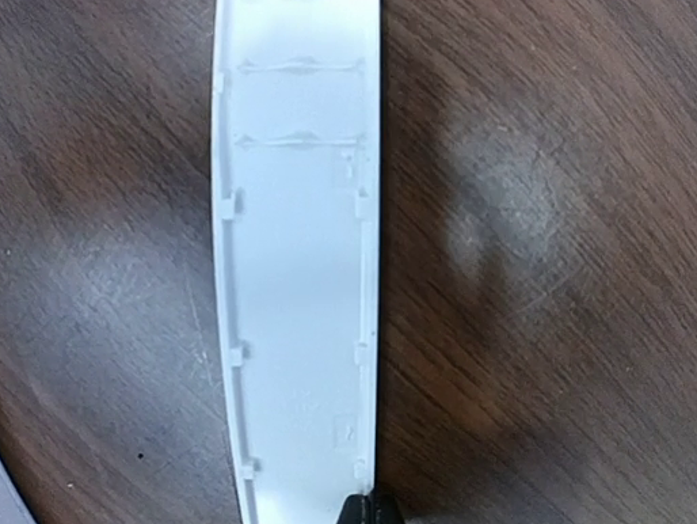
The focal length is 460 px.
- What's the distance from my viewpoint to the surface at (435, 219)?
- Depth: 81 millimetres.
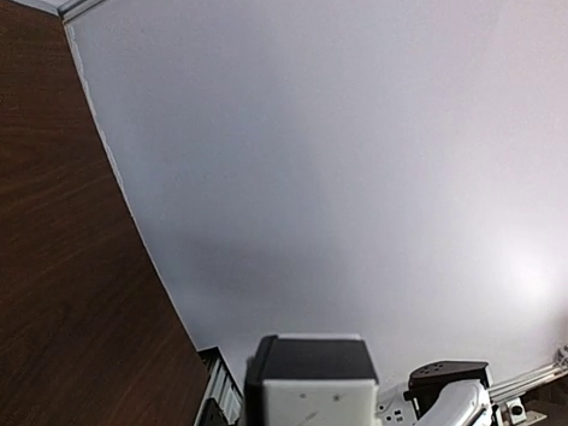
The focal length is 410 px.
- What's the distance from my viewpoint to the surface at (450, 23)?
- Depth: 614 millimetres.
